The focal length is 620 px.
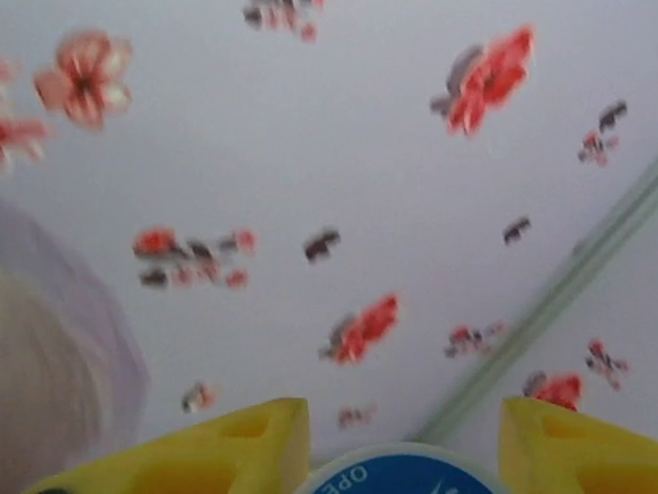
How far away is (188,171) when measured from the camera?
1.648 ft

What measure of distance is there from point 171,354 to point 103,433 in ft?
1.00

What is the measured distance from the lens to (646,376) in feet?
2.56

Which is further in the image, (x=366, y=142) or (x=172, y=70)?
(x=366, y=142)

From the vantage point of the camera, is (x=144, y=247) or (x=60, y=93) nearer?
(x=60, y=93)

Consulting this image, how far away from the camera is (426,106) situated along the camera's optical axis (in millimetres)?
553

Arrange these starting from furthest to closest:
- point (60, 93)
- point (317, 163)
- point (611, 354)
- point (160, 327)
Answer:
point (611, 354) → point (160, 327) → point (317, 163) → point (60, 93)

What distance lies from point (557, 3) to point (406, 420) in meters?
0.67

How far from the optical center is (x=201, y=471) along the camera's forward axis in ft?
0.22

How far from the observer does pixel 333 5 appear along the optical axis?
449 millimetres

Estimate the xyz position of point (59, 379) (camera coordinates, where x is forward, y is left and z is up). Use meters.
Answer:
(0.424, 0.172, -0.084)

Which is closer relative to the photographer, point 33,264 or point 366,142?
point 33,264

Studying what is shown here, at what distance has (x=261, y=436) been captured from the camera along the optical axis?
0.07 meters

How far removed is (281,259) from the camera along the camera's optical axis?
617mm

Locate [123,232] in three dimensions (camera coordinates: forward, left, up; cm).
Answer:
(51.9, 16.4, 1.3)

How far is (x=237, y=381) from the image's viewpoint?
72.2cm

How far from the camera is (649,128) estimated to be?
71.7 cm

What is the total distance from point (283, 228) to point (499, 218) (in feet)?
0.91

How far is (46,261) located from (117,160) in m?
0.09

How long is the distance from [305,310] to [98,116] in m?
0.32

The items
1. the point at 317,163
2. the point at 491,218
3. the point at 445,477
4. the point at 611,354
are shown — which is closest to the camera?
the point at 445,477

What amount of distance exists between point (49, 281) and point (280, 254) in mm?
227

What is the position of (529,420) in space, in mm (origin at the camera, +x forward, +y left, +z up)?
(73, -24, -20)
